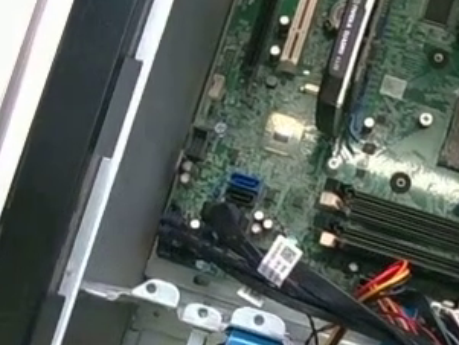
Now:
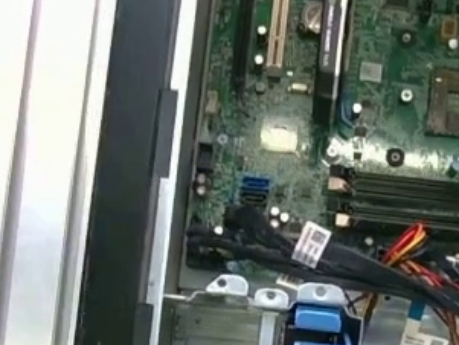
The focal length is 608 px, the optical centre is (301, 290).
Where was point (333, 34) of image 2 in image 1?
[350, 36]
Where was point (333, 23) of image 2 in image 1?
[353, 25]
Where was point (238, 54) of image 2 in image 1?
[255, 41]
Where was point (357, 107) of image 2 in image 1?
[369, 121]
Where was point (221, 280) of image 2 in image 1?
[151, 285]
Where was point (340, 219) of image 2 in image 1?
[326, 238]
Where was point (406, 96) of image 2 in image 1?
[425, 120]
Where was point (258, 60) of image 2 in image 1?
[274, 51]
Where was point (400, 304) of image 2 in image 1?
[375, 340]
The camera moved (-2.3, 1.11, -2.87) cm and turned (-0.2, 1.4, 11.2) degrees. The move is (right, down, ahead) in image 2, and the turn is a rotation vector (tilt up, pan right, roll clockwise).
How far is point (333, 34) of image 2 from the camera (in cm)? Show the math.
Match in image 1: (350, 36)
Lens distortion: small
Corrected for the turn = (350, 36) rotated by (0.2, -1.4, -11.2) degrees = (285, 30)
Disparity in x = 285 - 333 = -48 px
Pixels from centre = 285 - 301 = -16 px
Depth = (focal length * move right - pixels from centre * move ahead) / disparity = (608 * (-2.3) - (-16) * (-2.87)) / (-48) = (-1398.4 - 45.92) / (-48) = -1444.32 / (-48) = 30.1 cm
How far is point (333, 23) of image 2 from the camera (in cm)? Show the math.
Match in image 1: (353, 25)
Lens distortion: small
Corrected for the turn = (353, 25) rotated by (0.2, -1.4, -11.2) degrees = (286, 19)
Disparity in x = 286 - 333 = -47 px
Pixels from centre = 286 - 301 = -15 px
Depth = (focal length * move right - pixels from centre * move ahead) / disparity = (608 * (-2.3) - (-15) * (-2.87)) / (-47) = (-1398.4 - 43.05) / (-47) = -1441.45 / (-47) = 30.7 cm
